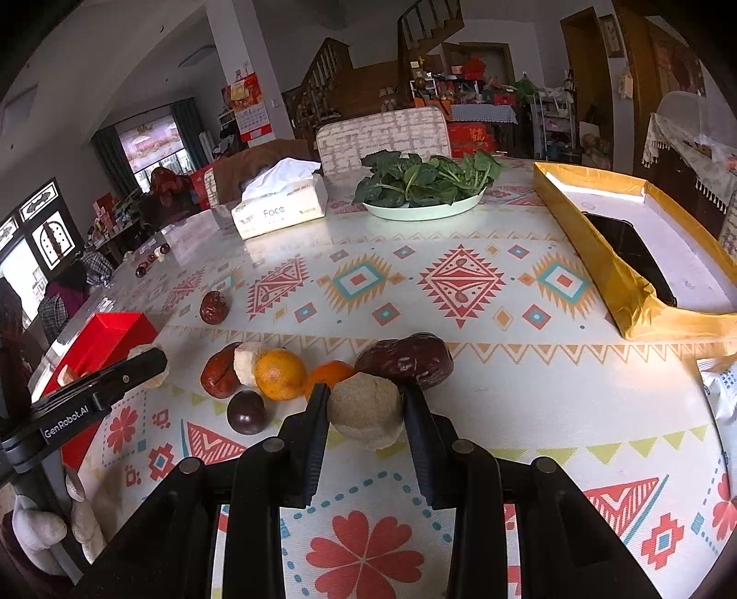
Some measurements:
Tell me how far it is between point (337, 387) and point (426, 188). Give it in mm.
about 255 mm
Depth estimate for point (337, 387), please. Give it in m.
about 0.113 m
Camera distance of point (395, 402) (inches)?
about 4.3 in
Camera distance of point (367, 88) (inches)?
about 113.2 in
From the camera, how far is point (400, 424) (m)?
about 0.114 m
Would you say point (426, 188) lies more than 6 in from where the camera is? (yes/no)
yes
